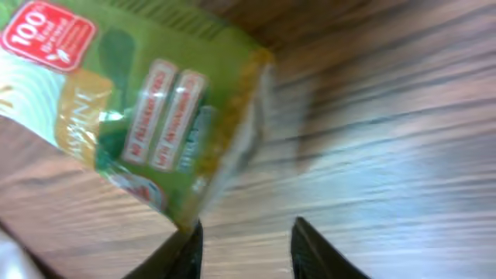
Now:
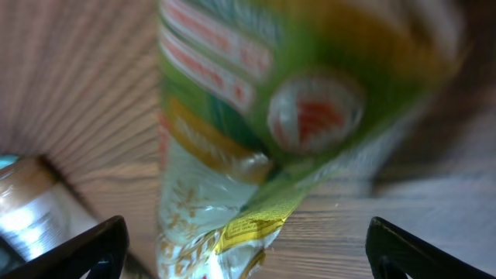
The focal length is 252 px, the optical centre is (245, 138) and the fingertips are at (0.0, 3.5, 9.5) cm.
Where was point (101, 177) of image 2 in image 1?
[14, 182]
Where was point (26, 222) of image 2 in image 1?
out of view
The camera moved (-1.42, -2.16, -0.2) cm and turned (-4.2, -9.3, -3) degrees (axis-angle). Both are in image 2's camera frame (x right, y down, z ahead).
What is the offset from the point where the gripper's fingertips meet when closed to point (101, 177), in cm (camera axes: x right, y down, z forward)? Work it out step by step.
Same point in image 1: (14, 182)
Lens distortion: small
Without the rotation = (14, 182) rotated by (4.2, 9.3, 3) degrees = (80, 149)
Parallax in y = 149 - 177 = -28 px
Pixels from centre = 149 - 138 = 11 px
Depth = (focal length * move down - pixels from centre * move ahead) / parallax = (252 * (-2.16) - 11 * (-0.2)) / (-28) = (-544.32 - (-2.2)) / (-28) = -542.12 / (-28) = 19.4 cm
Right of the camera = (x - centre x) * depth / focal length = (101 - 245) * 19.4 / 252 = -11.1 cm
Down from the camera = (y - centre y) * depth / focal length = (177 - 138) * 19.4 / 252 = 3.0 cm
From the fingertips = (right, down, depth) - fingertips = (-11.1, 3.0, 19.4) - (0.0, 3.5, 9.5) = (-11.1, -0.5, 9.9) cm
Between the fingers? no
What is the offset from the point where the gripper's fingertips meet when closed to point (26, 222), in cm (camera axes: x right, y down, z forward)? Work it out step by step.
Same point in image 1: out of view, so can't triangulate
Depth ≈ 19.5 cm
Right of the camera ≈ -17.1 cm
Down from the camera ≈ 6.6 cm
From the fingertips = (right, down, depth) - fingertips = (-17.1, 6.6, 19.5) - (0.0, 3.5, 9.5) = (-17.1, 3.1, 10.0) cm
Between the fingers? no
